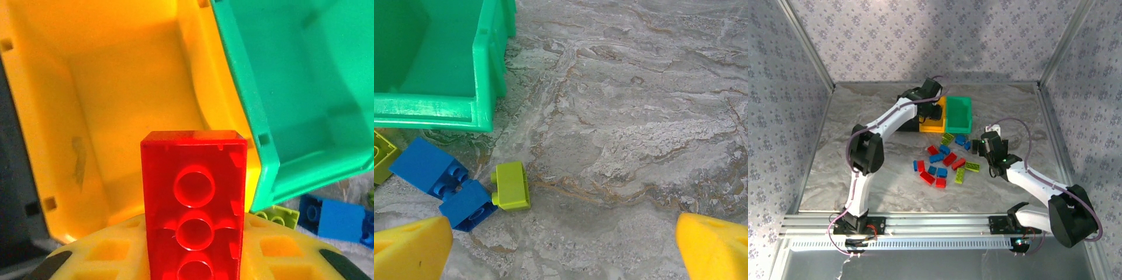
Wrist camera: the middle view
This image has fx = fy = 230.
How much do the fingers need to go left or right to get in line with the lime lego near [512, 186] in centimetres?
Left by 3.7 cm.
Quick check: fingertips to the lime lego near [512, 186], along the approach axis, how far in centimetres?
6.6 cm.
